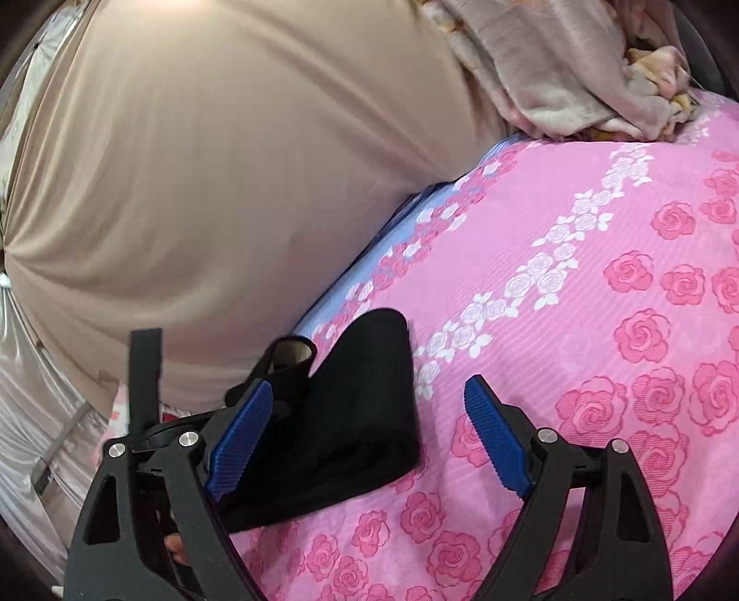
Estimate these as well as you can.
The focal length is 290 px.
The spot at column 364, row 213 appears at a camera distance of 516 mm.
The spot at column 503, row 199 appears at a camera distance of 280 mm.
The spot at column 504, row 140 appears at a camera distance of 408 mm.
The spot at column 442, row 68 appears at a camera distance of 345 mm.
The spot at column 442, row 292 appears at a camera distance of 261 mm.
